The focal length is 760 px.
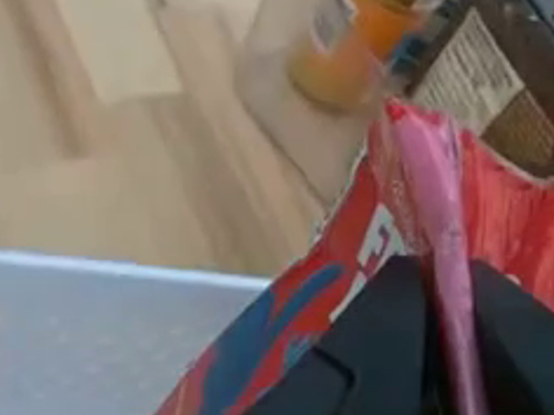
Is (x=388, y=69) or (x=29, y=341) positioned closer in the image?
(x=29, y=341)

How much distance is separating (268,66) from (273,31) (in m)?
0.021

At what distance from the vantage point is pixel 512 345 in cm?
7.5

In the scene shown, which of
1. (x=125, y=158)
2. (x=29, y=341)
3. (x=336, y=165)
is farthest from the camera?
(x=336, y=165)

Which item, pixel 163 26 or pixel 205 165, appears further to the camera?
pixel 163 26

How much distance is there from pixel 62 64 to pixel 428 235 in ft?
0.892

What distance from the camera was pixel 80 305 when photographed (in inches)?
8.21

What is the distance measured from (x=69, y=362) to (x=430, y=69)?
179mm

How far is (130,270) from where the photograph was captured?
0.667 ft

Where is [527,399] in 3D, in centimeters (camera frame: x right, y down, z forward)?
(2.3, 1.7, 6.7)

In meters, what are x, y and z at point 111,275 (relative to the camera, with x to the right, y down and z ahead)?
(-0.041, 0.017, 0.202)

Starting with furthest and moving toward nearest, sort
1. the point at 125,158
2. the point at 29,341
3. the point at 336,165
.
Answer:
the point at 336,165 > the point at 125,158 > the point at 29,341

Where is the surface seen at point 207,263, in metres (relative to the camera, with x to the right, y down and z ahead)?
(-0.026, 0.022, 0.310)

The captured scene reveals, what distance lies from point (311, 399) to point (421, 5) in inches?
11.22

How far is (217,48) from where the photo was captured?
0.378m

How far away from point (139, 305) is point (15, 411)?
0.058m

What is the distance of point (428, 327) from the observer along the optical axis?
91mm

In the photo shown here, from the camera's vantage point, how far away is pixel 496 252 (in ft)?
0.387

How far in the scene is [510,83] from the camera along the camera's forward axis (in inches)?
10.70

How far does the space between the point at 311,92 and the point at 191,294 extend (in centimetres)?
17.9

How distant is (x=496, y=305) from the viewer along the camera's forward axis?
8.5cm

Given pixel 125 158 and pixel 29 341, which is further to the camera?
pixel 125 158

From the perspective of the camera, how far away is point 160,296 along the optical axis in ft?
0.688
